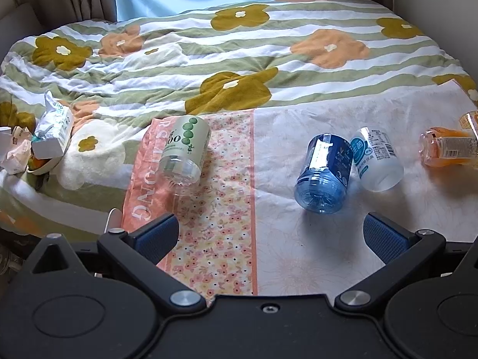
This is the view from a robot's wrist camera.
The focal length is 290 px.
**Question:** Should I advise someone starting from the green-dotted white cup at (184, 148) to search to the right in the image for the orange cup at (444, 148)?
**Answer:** yes

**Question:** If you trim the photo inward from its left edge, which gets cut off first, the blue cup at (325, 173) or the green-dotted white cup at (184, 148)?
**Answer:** the green-dotted white cup

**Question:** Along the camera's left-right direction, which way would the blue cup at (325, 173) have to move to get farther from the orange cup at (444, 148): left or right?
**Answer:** left

